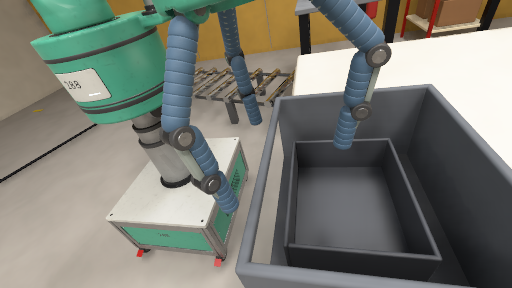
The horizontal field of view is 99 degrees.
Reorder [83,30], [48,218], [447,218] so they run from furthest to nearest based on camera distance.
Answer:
[48,218]
[83,30]
[447,218]

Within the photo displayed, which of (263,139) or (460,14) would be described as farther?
(460,14)

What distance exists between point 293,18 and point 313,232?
336.4 centimetres

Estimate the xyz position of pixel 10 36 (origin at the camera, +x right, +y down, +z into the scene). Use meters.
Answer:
(-3.792, -1.660, 3.421)

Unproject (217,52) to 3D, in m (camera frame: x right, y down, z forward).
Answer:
(-0.614, -1.459, 3.532)

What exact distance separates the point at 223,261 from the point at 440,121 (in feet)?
3.449

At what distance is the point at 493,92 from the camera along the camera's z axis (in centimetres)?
38.8

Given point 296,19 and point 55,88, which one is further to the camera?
point 55,88

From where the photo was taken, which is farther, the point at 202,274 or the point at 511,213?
the point at 202,274

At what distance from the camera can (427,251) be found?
171mm

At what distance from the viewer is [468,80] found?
16.94 inches

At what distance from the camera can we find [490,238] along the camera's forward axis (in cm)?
16.2

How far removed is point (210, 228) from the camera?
88.1cm

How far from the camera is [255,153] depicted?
5.225 feet

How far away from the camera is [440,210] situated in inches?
8.96

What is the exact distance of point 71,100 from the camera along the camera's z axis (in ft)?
11.121

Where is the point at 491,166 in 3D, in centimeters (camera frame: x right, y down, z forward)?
(16.9, 1.6, 15.9)

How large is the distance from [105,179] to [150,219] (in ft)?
3.518

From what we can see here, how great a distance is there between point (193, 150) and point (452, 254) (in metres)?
0.252

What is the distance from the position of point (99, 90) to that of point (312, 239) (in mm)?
701

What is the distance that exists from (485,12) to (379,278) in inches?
115.62

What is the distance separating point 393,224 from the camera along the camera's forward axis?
22.7cm

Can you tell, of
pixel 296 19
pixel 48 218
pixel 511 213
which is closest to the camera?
pixel 511 213
